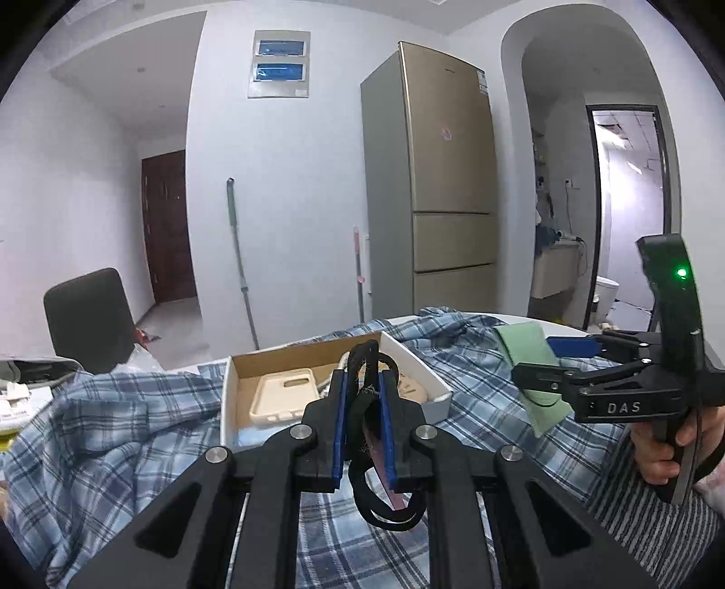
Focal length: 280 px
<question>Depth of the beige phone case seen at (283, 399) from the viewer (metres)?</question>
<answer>0.292 m</answer>
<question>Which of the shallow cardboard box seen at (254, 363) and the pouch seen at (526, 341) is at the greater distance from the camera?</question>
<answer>the shallow cardboard box</answer>
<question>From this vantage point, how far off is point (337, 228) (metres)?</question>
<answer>1.445 m</answer>
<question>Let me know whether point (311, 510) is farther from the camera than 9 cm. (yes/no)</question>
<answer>yes</answer>
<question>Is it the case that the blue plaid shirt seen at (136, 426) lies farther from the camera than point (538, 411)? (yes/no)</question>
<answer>yes</answer>
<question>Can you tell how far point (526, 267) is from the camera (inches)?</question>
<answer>61.3 in</answer>
